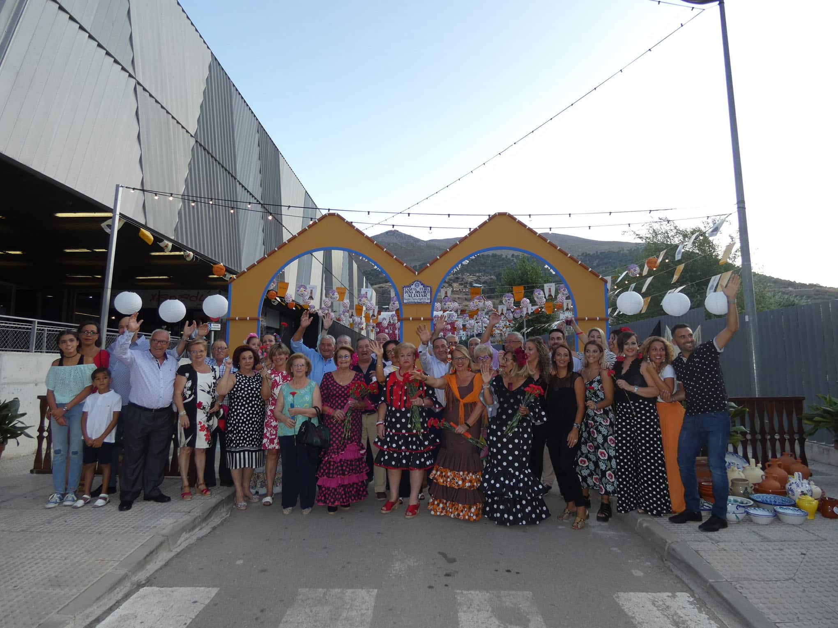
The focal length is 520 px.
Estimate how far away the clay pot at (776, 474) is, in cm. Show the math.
Edges: (767, 464), (788, 479)
Real span: about 26.3 cm
Span in pixels = sqrt((788 - 767)^2 + (479 - 464)^2) = 26 px
Distance = focal length * real span / span in pixels = 520 * 26.3 / 26 = 526.0 cm
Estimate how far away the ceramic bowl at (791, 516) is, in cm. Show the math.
Edges: (775, 513), (807, 516)
Real span: about 28.4 cm
Span in pixels = sqrt((807 - 775)^2 + (516 - 513)^2) = 32 px
Distance = focal length * real span / span in pixels = 520 * 28.4 / 32 = 461.5 cm
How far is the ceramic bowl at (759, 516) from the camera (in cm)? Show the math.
Edges: (746, 511), (775, 517)
Real span: about 26.1 cm
Span in pixels = sqrt((775 - 746)^2 + (517 - 511)^2) = 30 px
Distance = focal length * real span / span in pixels = 520 * 26.1 / 30 = 452.4 cm
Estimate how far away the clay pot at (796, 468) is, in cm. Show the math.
Edges: (782, 464), (811, 472)
Real span: about 31.2 cm
Span in pixels = sqrt((811 - 782)^2 + (472 - 464)^2) = 30 px
Distance = focal length * real span / span in pixels = 520 * 31.2 / 30 = 540.8 cm
